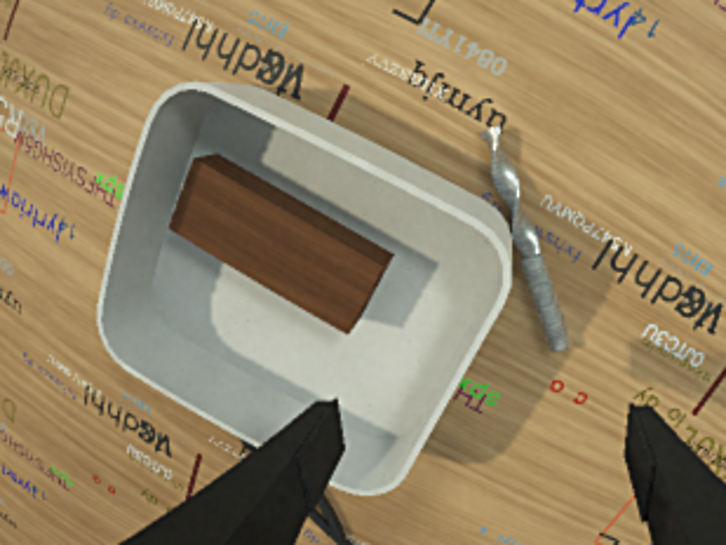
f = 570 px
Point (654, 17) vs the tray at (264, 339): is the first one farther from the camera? No.
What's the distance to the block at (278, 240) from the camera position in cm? Looks like 20.5 centimeters.
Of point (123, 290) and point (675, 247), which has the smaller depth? That would be point (675, 247).
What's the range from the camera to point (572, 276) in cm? It's about 20.2 centimeters away.
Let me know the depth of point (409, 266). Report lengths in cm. About 21.5 centimeters.
